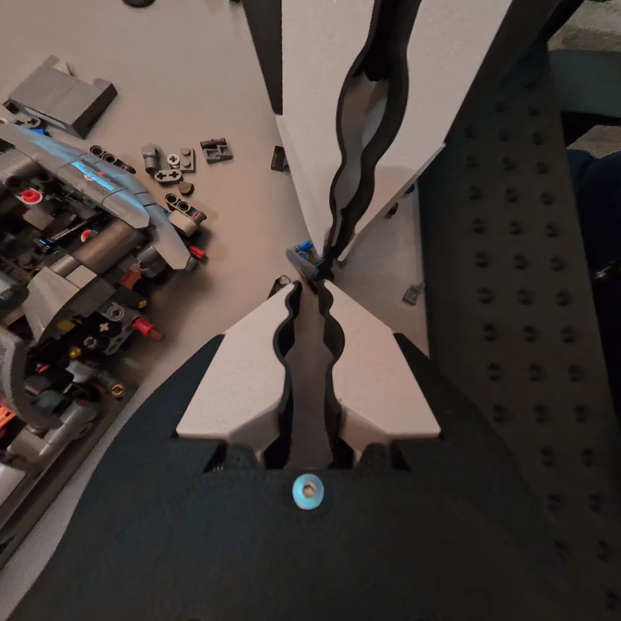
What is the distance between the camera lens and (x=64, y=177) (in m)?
0.115

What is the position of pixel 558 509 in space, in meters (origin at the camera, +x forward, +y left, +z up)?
(0.132, -0.126, -0.101)

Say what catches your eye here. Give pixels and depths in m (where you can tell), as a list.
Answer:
- dark grey slab-shaped block (63,97): 0.156 m
- black perforated panel (524,302): 0.151 m
- blue pin (305,246)

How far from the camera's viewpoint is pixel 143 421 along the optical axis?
0.065 m

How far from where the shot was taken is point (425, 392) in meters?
0.073

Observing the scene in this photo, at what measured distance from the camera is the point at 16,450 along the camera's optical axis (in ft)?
0.325

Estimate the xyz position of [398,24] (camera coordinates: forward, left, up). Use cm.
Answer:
(7.7, -2.6, 8.5)

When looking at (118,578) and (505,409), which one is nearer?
(118,578)

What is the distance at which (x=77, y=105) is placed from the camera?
0.513 feet

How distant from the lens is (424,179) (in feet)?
0.571

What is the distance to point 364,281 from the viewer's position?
0.165 meters

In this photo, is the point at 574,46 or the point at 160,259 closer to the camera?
the point at 160,259

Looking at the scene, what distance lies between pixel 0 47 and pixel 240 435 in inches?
11.36

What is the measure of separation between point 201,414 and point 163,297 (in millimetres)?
107

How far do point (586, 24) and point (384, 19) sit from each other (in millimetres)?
2141

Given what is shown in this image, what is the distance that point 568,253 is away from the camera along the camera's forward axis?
0.521ft

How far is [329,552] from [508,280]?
0.552ft

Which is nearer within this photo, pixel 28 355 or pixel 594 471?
pixel 28 355
